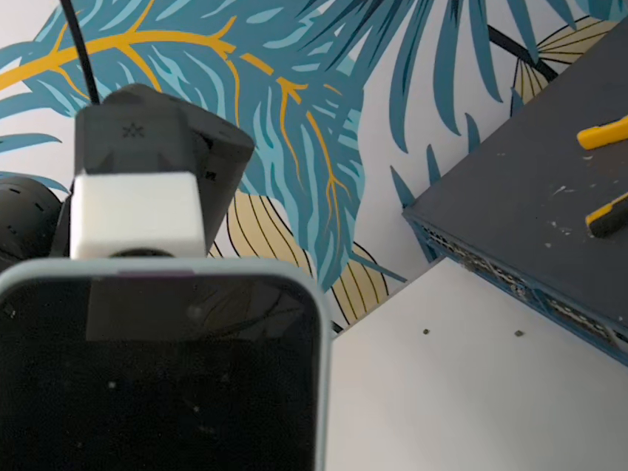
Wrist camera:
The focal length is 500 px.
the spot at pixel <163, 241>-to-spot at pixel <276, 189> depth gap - 515 mm
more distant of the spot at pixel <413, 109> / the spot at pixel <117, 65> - The spot at pixel <413, 109>
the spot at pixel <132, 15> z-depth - 539 mm
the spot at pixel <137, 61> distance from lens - 551 mm
